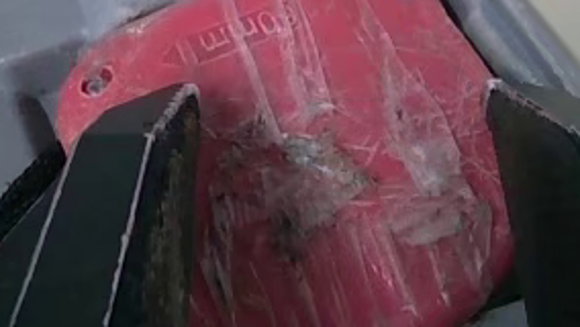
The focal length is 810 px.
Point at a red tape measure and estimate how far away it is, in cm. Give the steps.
Location: (295, 97)
Edges: (198, 228), (486, 69)
Size in pixels = sqrt((486 - 198)^2 + (228 - 69)^2) = 329 px
Actual size: about 4.3 cm
Depth = focal length * actual size / size in pixels = 810 * 4.3 / 329 = 10.6 cm
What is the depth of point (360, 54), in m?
0.107
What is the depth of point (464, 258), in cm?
9.2
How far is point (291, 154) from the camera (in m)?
0.099
